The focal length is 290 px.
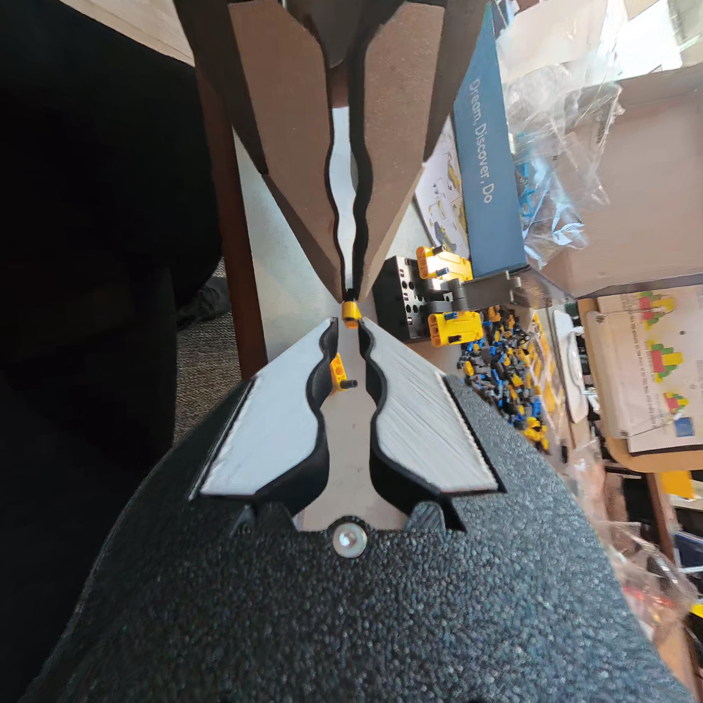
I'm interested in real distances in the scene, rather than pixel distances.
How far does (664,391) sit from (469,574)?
0.642m

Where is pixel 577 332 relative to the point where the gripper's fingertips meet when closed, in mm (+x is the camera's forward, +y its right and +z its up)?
(483, 489, 27)

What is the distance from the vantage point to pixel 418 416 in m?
0.082

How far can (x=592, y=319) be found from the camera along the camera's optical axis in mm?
485

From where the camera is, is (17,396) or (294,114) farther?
(17,396)

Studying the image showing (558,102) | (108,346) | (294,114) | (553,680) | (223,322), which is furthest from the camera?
(223,322)

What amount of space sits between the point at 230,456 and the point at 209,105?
7.68 inches

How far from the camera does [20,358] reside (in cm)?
16.8

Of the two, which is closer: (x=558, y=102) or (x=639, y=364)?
(x=558, y=102)

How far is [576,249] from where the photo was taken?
0.462 m

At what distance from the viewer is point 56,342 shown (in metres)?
0.187

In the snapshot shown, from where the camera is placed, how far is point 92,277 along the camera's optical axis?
8.33 inches

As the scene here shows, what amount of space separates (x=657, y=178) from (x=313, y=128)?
2.056 ft

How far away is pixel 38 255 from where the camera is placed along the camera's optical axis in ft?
0.572

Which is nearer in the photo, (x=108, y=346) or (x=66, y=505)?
(x=66, y=505)

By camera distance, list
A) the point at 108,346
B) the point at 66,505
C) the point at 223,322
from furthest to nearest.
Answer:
the point at 223,322
the point at 108,346
the point at 66,505

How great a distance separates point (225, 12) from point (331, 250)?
0.236 feet

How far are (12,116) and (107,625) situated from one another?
0.260 meters

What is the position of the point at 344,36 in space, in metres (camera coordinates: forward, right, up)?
(0.112, -0.003, 0.120)

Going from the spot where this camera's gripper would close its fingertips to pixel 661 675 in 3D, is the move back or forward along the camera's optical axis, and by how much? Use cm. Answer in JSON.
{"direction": "back", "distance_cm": 11.1}

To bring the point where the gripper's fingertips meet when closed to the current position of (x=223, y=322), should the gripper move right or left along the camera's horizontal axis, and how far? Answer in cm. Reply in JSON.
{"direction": "left", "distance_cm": 35.5}

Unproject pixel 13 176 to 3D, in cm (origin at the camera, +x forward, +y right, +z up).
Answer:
(16.3, -18.7, 9.7)

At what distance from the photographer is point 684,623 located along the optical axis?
4.475ft

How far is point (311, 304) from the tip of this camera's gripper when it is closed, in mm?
32

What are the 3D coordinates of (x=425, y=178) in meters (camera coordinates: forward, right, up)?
(0.279, 0.070, 0.164)

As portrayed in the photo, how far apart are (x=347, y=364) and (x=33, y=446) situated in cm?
17.7

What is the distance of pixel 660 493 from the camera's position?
4.642ft
